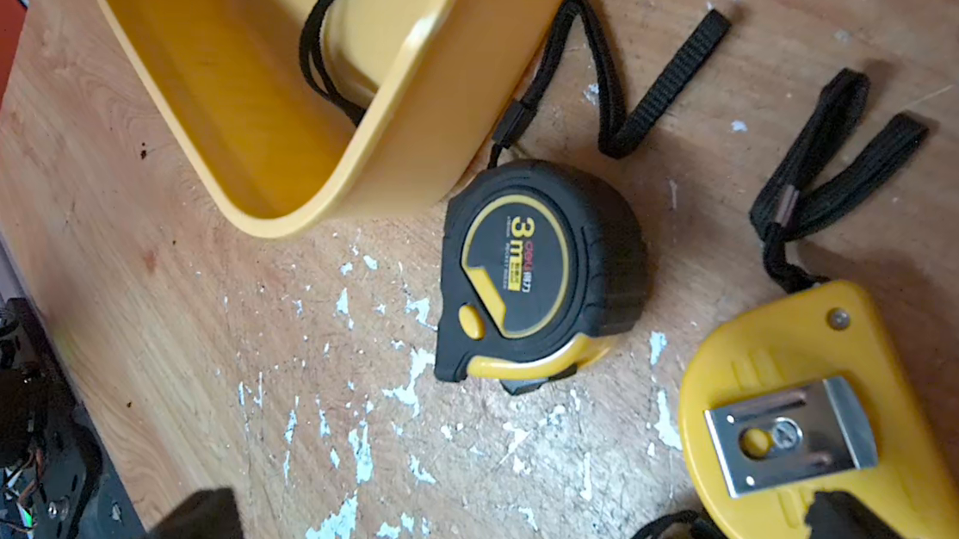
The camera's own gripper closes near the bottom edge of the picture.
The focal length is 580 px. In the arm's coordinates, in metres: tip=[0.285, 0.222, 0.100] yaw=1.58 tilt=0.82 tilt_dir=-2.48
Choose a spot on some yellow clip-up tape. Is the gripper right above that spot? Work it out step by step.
Yellow clip-up tape: pixel (795, 391)
Spot straight below the gripper: (673, 443)
Gap right in the picture: about 0.031 m
Gap up in the picture: about 0.016 m
Picture right, in the arm's axes = (cos(yaw), sin(yaw)) = (cos(1.58), sin(1.58)) = (-0.009, 1.000)
Picture up, in the arm's axes = (-sin(yaw), cos(yaw)) = (-1.000, -0.009)
Move = gap right * picture right + gap up * picture up = 0.031 * (-0.009, 1.000) + 0.016 * (-1.000, -0.009) = (-0.016, 0.031) m
Target = tip + move = (0.285, 0.222) + (-0.016, 0.031) = (0.269, 0.253) m
Length of the move = sqrt((-0.016)^2 + 0.031^2) = 0.035 m
Lined up (within 0.02 m)? 0.035 >= 0.02, so no
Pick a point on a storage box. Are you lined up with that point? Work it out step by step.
Storage box: pixel (492, 5)
Spot straight below the gripper: (673, 443)
Gap right in the picture: about -0.043 m
Gap up in the picture: about 0.114 m
Picture right, in the arm's axes = (cos(yaw), sin(yaw)) = (cos(1.58), sin(1.58)) = (-0.009, 1.000)
Picture up, in the arm's axes = (-sin(yaw), cos(yaw)) = (-1.000, -0.009)
Move = gap right * picture right + gap up * picture up = -0.043 * (-0.009, 1.000) + 0.114 * (-1.000, -0.009) = (-0.114, -0.044) m
Target = tip + move = (0.285, 0.222) + (-0.114, -0.044) = (0.171, 0.178) m
Length of the move = sqrt((-0.114)^2 + (-0.044)^2) = 0.122 m
Lined up (within 0.02 m)? 0.122 >= 0.02, so no
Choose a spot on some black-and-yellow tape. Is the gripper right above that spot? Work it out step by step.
Black-and-yellow tape: pixel (541, 275)
Spot straight below the gripper: (673, 443)
Gap right in the picture: about -0.031 m
Gap up in the picture: about 0.040 m
Picture right, in the arm's axes = (cos(yaw), sin(yaw)) = (cos(1.58), sin(1.58)) = (-0.009, 1.000)
Picture up, in the arm's axes = (-sin(yaw), cos(yaw)) = (-1.000, -0.009)
Move = gap right * picture right + gap up * picture up = -0.031 * (-0.009, 1.000) + 0.040 * (-1.000, -0.009) = (-0.040, -0.031) m
Target = tip + move = (0.285, 0.222) + (-0.040, -0.031) = (0.245, 0.191) m
Length of the move = sqrt((-0.040)^2 + (-0.031)^2) = 0.051 m
Lined up (within 0.02 m)? 0.051 >= 0.02, so no
